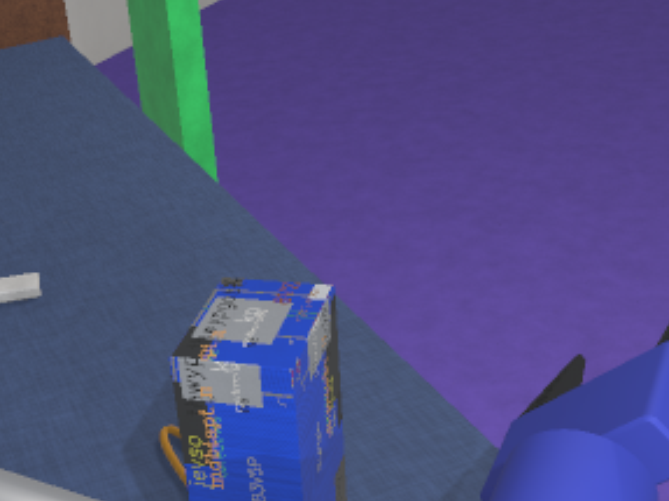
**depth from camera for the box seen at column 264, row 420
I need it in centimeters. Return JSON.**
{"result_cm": 58.0}

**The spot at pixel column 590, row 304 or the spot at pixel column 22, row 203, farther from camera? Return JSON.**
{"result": "spot at pixel column 590, row 304"}

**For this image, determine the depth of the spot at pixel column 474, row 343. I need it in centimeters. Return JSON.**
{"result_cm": 266.9}

